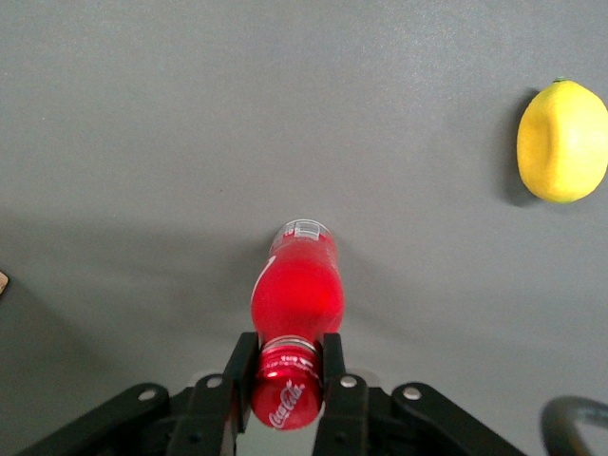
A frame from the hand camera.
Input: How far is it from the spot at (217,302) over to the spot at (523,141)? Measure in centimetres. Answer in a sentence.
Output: Measured point to point, the spot at (217,302) and the spot at (523,141) are 27.8 cm apart.
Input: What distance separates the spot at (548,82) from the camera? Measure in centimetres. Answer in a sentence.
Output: The spot at (548,82) appears at a camera distance of 27.9 cm.
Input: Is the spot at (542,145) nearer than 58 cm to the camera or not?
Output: yes
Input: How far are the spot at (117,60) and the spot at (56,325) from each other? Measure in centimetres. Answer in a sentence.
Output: The spot at (56,325) lies at a distance from the spot at (117,60) of about 23.1 cm.
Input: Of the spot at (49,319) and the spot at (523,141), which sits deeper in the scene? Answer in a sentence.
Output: Out of the spot at (49,319) and the spot at (523,141), the one further from the camera is the spot at (49,319).
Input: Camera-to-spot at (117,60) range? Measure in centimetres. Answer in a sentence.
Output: Seen from the camera, the spot at (117,60) lies at a depth of 27.3 cm.
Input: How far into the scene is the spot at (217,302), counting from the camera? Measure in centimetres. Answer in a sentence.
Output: Along the camera's viewing axis, the spot at (217,302) is 31.6 cm out.
